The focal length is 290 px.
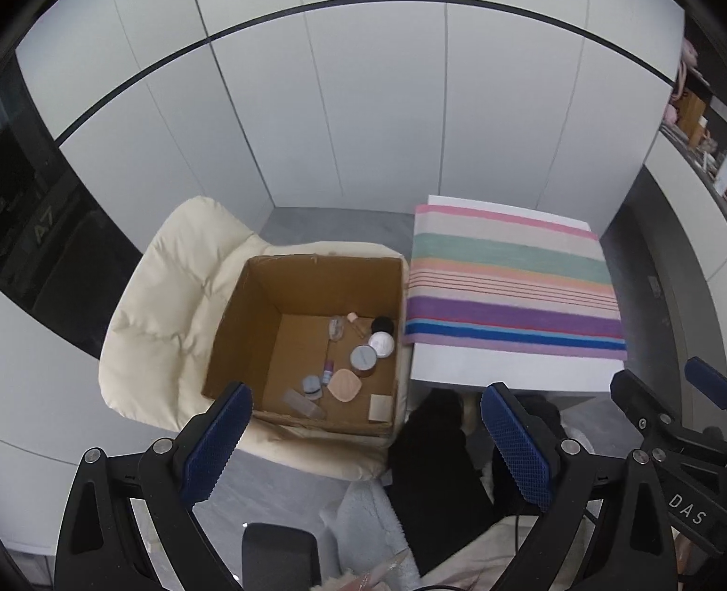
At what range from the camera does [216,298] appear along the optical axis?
61.3cm

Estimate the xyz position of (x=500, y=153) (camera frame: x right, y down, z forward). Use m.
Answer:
(0.537, -0.564, 0.955)

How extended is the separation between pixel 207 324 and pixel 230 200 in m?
0.799

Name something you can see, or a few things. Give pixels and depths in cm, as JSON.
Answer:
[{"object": "peach sponge", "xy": [344, 385], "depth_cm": 55.5}, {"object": "open cardboard box", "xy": [255, 316], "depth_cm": 56.1}, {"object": "cream padded chair", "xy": [165, 306], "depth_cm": 48.4}, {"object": "beige square", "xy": [381, 406], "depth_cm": 50.3}, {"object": "grey-lidded jar", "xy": [363, 357], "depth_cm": 54.9}, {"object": "white-lidded jar", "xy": [382, 344], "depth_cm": 59.0}]

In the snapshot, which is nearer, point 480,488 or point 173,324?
point 480,488

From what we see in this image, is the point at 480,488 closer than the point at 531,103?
Yes

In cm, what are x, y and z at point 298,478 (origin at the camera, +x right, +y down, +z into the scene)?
(-22.8, 63.1, 83.9)

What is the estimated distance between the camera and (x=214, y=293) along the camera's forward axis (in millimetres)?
610

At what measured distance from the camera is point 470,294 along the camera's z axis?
0.618 metres

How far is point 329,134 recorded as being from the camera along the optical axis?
1.072m

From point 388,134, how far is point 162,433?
1.485 m

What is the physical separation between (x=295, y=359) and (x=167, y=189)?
75.9 centimetres

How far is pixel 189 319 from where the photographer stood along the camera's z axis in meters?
0.542

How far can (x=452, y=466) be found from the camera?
1.265 feet

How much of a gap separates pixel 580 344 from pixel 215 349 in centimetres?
74.6

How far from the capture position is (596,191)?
0.905m

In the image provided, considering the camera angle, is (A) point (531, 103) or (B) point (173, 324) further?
(A) point (531, 103)

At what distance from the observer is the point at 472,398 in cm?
81.8
